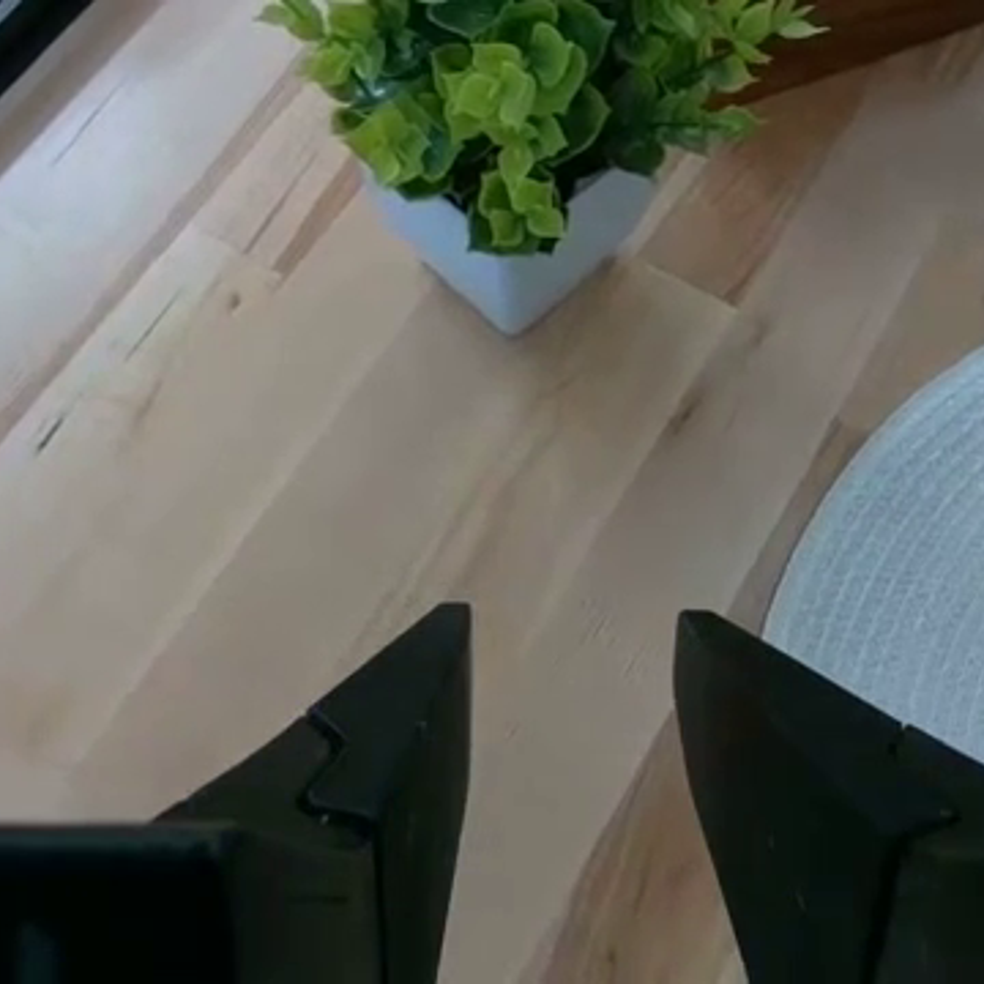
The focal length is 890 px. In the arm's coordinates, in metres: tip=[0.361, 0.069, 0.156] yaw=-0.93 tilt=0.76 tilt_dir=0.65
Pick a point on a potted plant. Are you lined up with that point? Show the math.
Potted plant: at (517, 99)
Where the gripper would land if lowered straight down: (553, 782)
Gap right in the image: about -0.008 m
Gap up in the image: about 0.111 m
Image right, in the arm's axes = (cos(yaw), sin(yaw)) = (cos(-0.93), sin(-0.93)) = (0.598, -0.802)
Image up, in the arm's axes = (-sin(yaw), cos(yaw)) = (0.802, 0.598)
Move = gap right * image right + gap up * image up = -0.008 * (0.598, -0.802) + 0.111 * (0.802, 0.598) = (0.084, 0.073) m
Goal = tip + move = (0.361, 0.069) + (0.084, 0.073) = (0.445, 0.142) m
Distance to move = sqrt(0.084^2 + 0.073^2) = 0.111 m
Lined up (within 0.02 m)? 0.111 >= 0.02, so no
